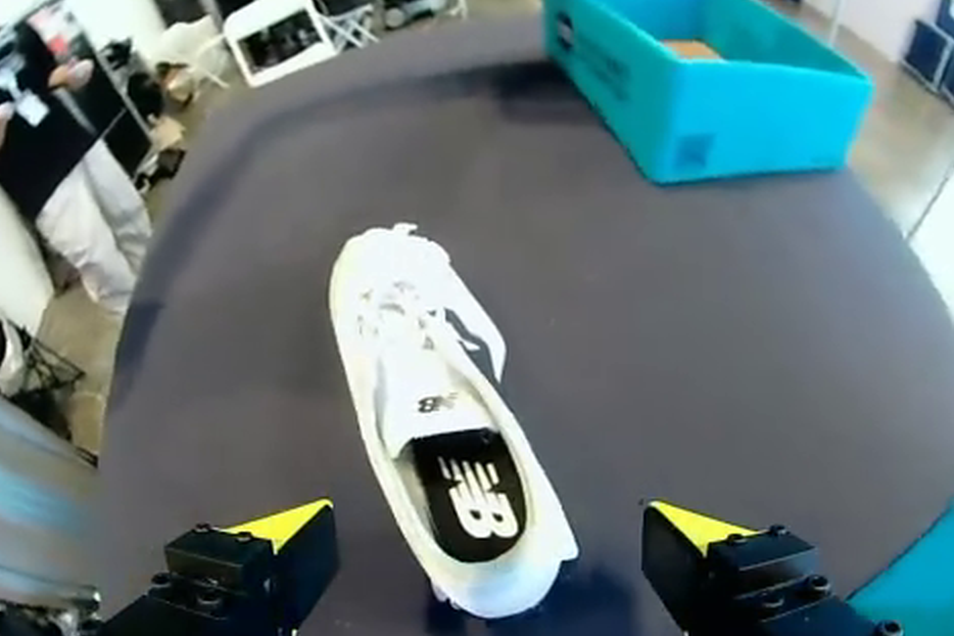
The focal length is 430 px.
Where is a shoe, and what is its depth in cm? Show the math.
Pixel: (423, 344)
Opposite edges: (367, 450), (503, 400)
Apparent size = √((503 - 367)² + (450 - 400)²) = 145 px
Actual size ≈ 7.1 cm
Depth = focal length × actual size / apparent size = 430 × 7.1 / 145 = 21.1 cm
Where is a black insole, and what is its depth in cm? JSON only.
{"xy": [468, 497], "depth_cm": 23.5}
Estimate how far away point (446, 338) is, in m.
0.230
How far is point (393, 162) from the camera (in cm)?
44.7
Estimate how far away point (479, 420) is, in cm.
20.6
